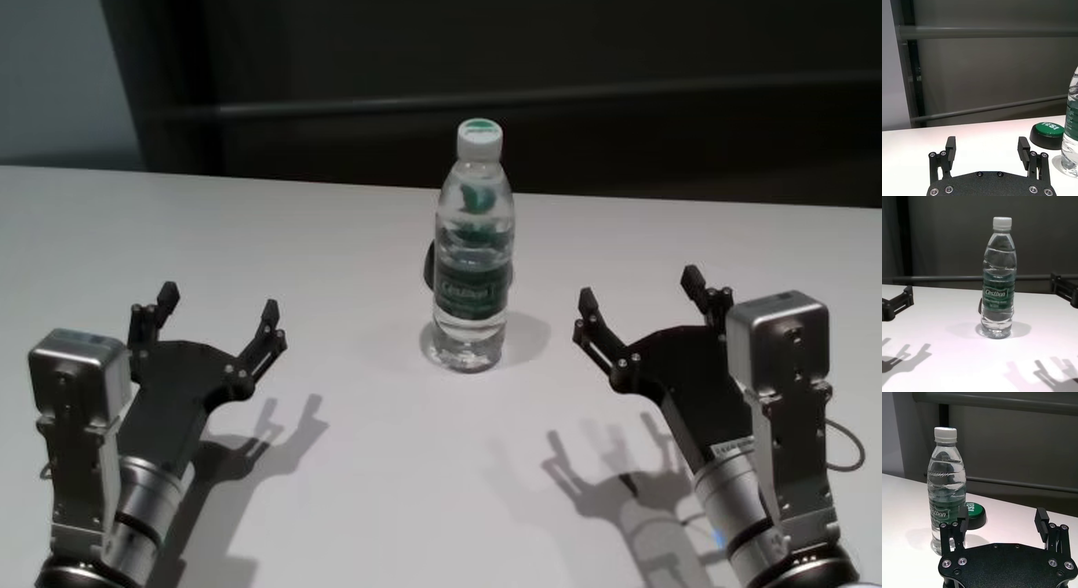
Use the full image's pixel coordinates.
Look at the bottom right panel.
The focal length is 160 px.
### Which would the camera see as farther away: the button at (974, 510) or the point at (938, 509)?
the button at (974, 510)

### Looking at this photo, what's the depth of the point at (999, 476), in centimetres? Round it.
101 cm

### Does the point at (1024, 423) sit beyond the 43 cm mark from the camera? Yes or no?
yes

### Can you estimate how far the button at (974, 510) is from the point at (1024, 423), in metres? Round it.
0.65 m

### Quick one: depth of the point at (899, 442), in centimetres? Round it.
66 cm

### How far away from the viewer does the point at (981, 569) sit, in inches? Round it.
4 in

